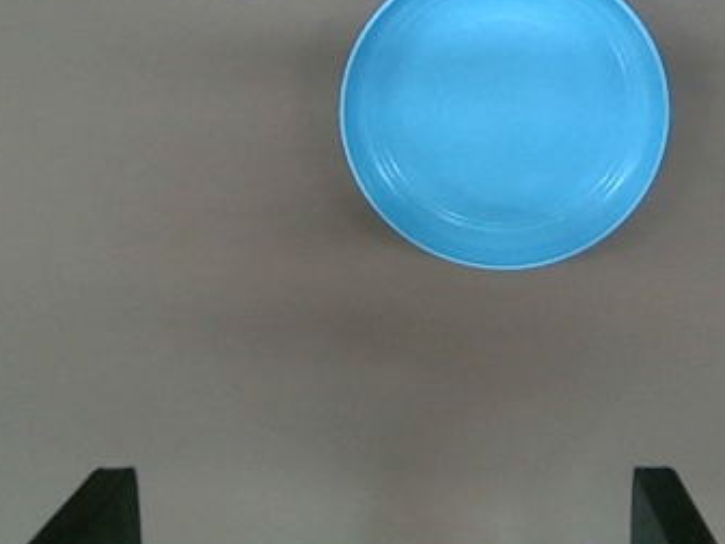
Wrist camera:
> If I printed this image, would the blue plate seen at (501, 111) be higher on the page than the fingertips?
Yes.
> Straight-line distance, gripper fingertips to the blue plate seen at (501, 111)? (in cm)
Distance is 37.4 centimeters.
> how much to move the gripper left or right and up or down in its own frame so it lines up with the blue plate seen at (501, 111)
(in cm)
It's 4.8 centimeters right and 6.7 centimeters up in the gripper's frame.
